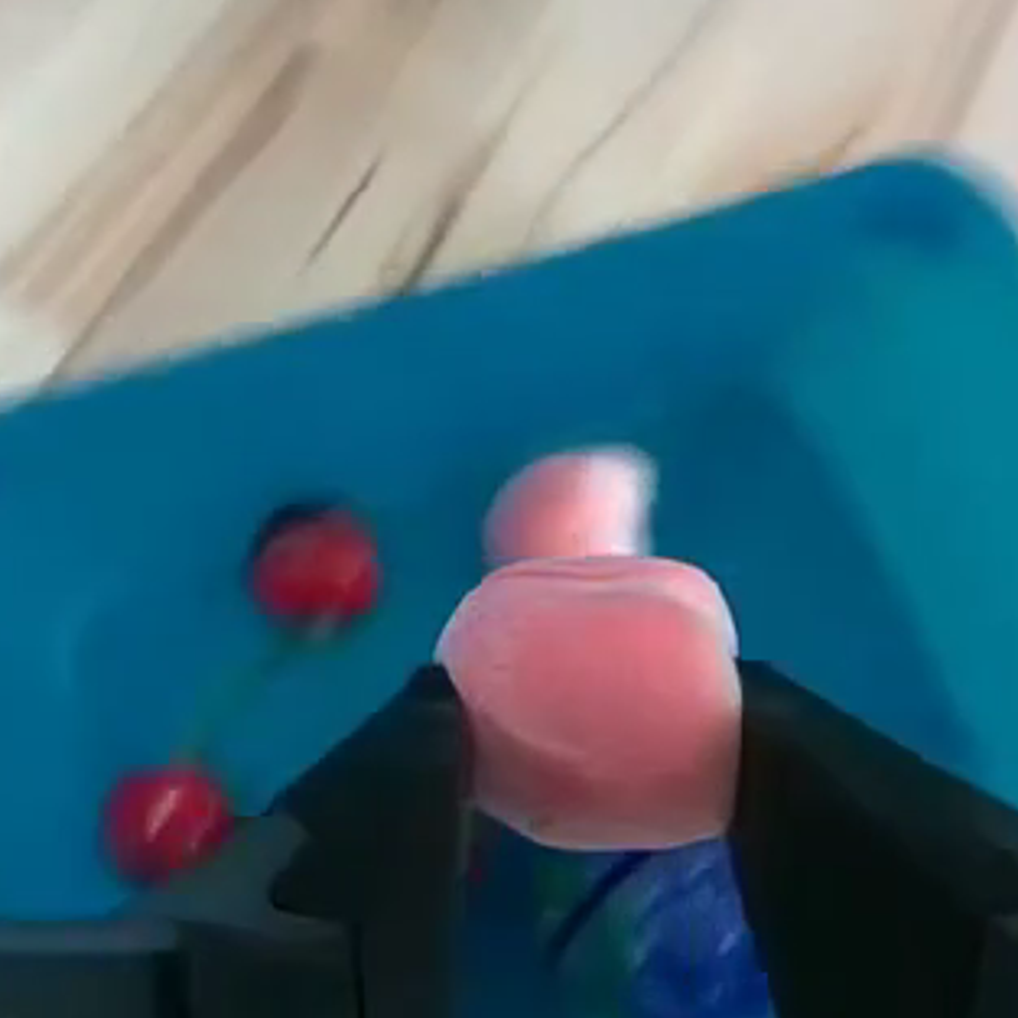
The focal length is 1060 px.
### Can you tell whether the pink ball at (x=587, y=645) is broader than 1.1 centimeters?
yes

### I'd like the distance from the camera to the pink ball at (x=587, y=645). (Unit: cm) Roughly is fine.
10

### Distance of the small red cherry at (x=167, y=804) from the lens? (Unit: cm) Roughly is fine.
17

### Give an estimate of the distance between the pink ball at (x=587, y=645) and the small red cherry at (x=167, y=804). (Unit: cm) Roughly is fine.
10

